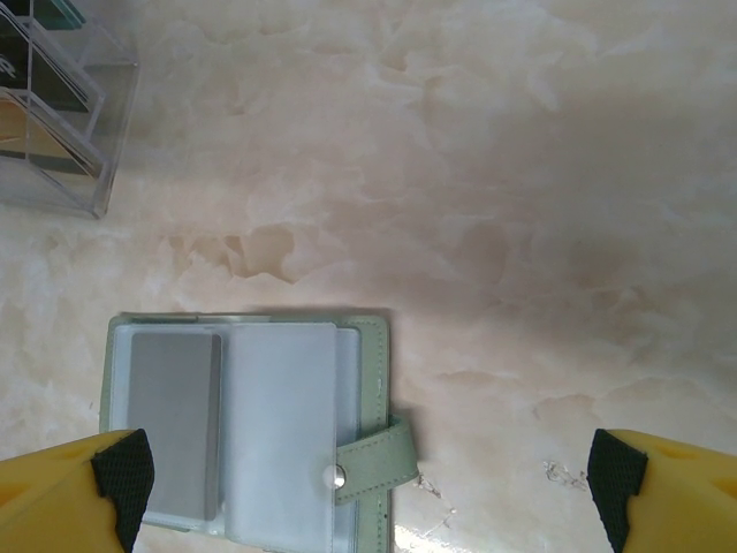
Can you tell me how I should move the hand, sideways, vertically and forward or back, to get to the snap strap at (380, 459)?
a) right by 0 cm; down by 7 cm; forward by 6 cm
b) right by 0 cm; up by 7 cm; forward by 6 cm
a

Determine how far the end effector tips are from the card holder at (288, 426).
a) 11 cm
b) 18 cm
a

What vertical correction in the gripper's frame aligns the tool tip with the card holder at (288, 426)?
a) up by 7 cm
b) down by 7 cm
b

